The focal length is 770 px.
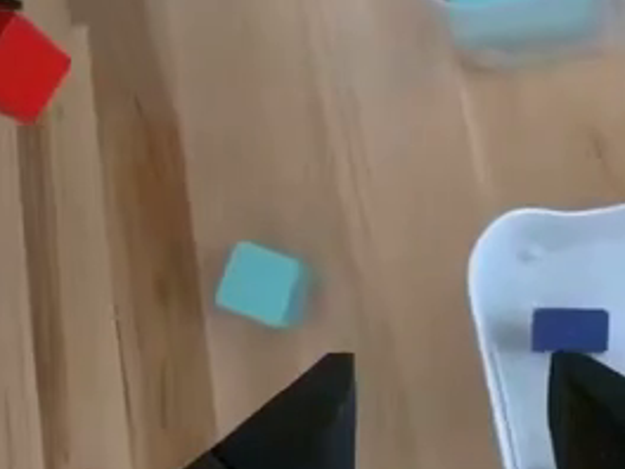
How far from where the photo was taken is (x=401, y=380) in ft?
1.091

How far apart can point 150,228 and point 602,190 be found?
21.0cm

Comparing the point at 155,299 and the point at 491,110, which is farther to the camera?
the point at 155,299

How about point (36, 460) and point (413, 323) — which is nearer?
point (413, 323)

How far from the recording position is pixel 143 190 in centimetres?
38.0

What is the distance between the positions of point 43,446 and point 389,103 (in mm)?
228

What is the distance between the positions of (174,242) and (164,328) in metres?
0.040

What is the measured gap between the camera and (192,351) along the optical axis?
360mm

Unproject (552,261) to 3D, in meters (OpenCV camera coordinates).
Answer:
(0.104, 0.012, 0.321)

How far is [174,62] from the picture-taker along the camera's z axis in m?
0.387

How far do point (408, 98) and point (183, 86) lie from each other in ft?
0.365

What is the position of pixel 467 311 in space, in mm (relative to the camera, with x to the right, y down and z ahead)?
(68, 34, 329)

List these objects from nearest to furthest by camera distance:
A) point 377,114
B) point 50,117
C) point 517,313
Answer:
point 517,313
point 377,114
point 50,117

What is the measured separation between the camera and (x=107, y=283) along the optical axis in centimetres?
37.7

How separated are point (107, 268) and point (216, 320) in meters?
0.061

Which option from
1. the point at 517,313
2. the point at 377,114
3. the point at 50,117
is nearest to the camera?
the point at 517,313

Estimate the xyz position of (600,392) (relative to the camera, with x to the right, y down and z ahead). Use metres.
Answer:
(0.034, 0.018, 0.086)

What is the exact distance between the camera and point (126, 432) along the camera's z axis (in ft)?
1.188

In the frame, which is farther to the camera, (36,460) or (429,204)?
(36,460)

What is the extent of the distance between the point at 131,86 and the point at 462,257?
0.184 meters

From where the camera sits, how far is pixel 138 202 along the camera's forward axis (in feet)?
1.246

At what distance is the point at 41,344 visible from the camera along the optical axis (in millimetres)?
381

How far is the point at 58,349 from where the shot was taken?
378mm
